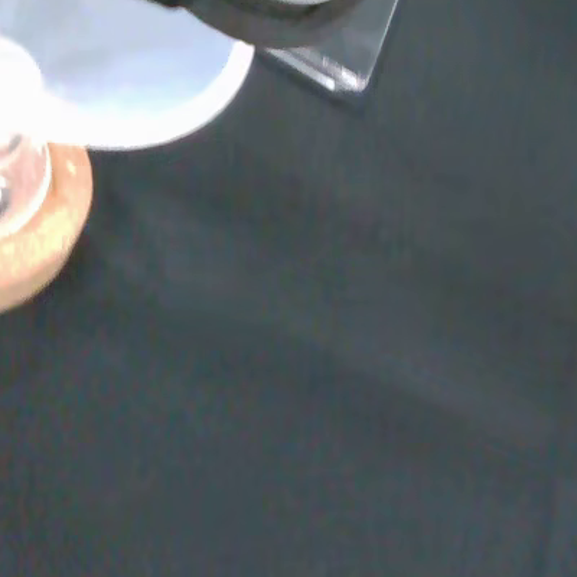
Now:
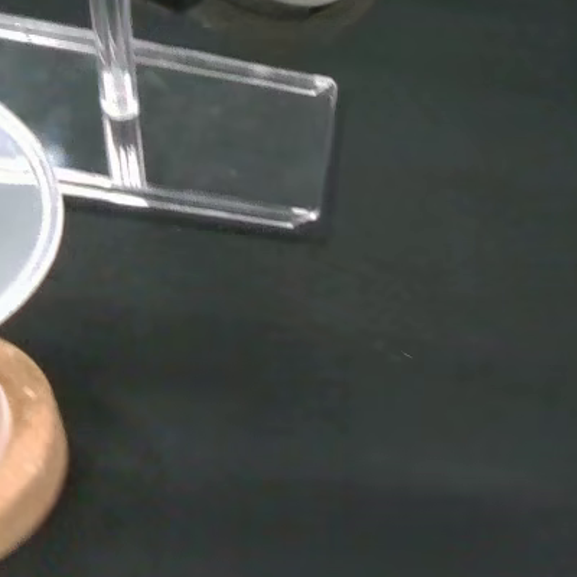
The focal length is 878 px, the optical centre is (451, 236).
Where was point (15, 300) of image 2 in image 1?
[200, 114]
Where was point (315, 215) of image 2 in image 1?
[360, 86]
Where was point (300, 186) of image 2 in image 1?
[357, 53]
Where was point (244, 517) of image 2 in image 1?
[228, 354]
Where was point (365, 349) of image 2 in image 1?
[373, 235]
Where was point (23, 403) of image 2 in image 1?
[62, 177]
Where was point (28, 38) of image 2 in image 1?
out of view
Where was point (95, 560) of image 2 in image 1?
[81, 348]
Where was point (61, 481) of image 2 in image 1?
[65, 260]
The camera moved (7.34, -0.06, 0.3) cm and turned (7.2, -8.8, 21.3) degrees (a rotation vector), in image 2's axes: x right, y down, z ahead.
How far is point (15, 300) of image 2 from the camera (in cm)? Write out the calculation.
In image 1: (200, 114)
Lens distortion: too large to triangulate
Depth by eye ~ 20.7 cm
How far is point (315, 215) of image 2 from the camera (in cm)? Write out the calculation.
In image 1: (360, 86)
Lens distortion: small
Without the rotation = (360, 86) rotated by (-7.2, 8.8, -21.3) degrees = (465, 214)
Parallax in x = 465 - 315 = 150 px
Pixels from centre = 465 - 451 = 14 px
Depth = (focal length * move right - pixels from centre * move ahead) / parallax = (878 * 7.34 - 14 * 0.3) / 150 = (6444.52 - 4.2) / 150 = 6440.32 / 150 = 42.9 cm
